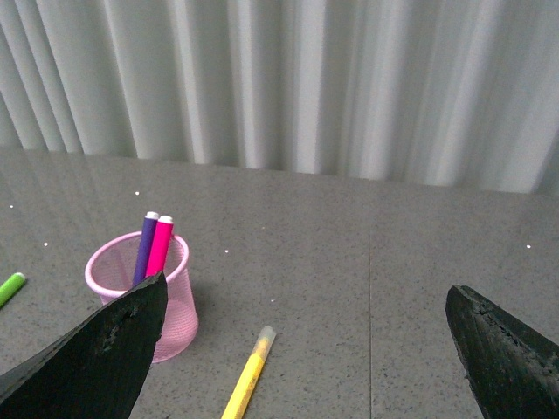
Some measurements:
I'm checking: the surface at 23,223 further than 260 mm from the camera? yep
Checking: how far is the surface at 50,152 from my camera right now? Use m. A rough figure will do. It's about 0.77 m away.
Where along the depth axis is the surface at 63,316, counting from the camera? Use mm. Its depth is about 374 mm.
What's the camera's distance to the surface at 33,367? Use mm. That's 65 mm.
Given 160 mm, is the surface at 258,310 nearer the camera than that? nope
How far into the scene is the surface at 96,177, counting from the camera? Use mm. The depth is 668 mm.
